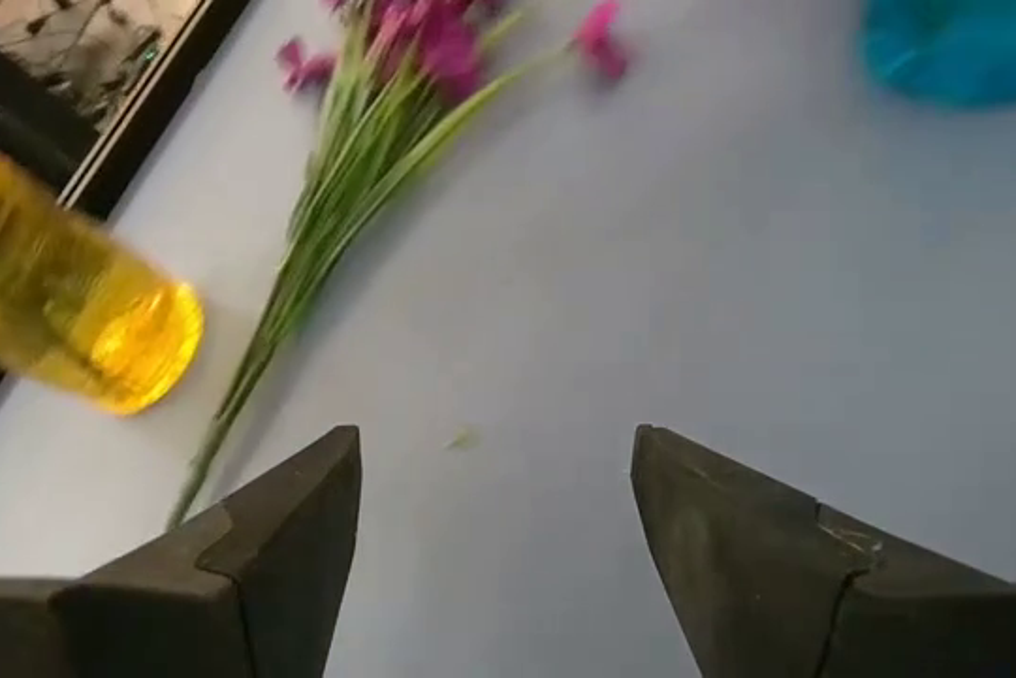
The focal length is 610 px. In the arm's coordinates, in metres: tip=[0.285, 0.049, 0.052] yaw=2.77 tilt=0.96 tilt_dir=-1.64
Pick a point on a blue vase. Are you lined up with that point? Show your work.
Blue vase: pixel (951, 48)
Spot straight below the gripper: (581, 536)
Offset right in the image ~ 0.116 m
Offset up in the image ~ 0.105 m
Image right, in the arm's axes = (cos(yaw), sin(yaw)) = (cos(2.77), sin(2.77)) = (-0.932, 0.363)
Image up, in the arm's axes = (-sin(yaw), cos(yaw)) = (-0.363, -0.932)
Move = offset right * image right + offset up * image up = 0.116 * (-0.932, 0.363) + 0.105 * (-0.363, -0.932) = (-0.146, -0.056) m
Target = tip + move = (0.285, 0.049) + (-0.146, -0.056) = (0.139, -0.007) m
Distance to move = sqrt((-0.146)**2 + (-0.056)**2) = 0.156 m
Lined up (within 0.02 m)? 0.156 >= 0.02, so no
